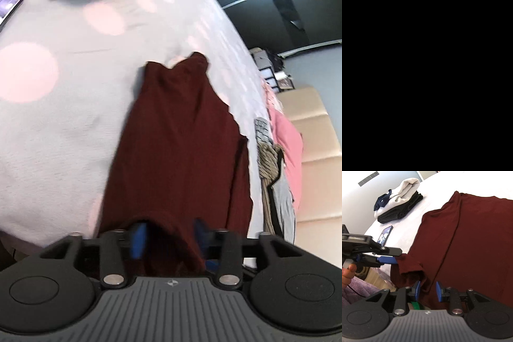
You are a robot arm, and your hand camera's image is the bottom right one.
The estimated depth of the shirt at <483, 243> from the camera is 19.7 centimetres.
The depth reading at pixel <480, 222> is 22.9 centimetres.
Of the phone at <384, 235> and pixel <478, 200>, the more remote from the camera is the phone at <384, 235>.
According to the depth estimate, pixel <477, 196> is 30.1 centimetres from the camera.
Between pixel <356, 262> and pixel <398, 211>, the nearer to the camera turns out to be pixel <356, 262>.
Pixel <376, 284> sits 103.3 centimetres from the camera.
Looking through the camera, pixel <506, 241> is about 17.0 centimetres away.
